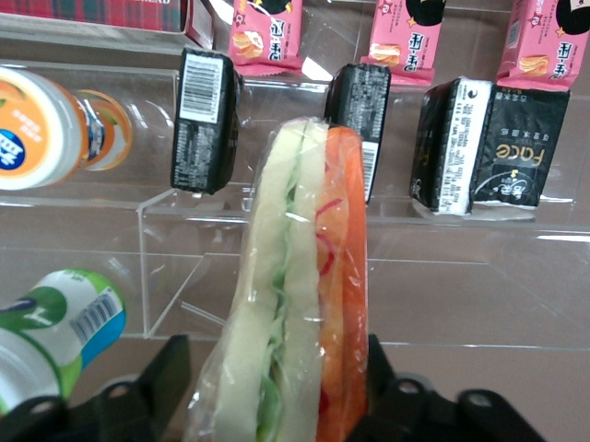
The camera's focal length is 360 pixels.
Lateral shift needed to align the end effector with the sandwich at (300,295) in inches?
right 0.4
Vertical offset of the sandwich at (300,295) w.r.t. gripper axis, tool frame. (Unit: inches)
up 1.2
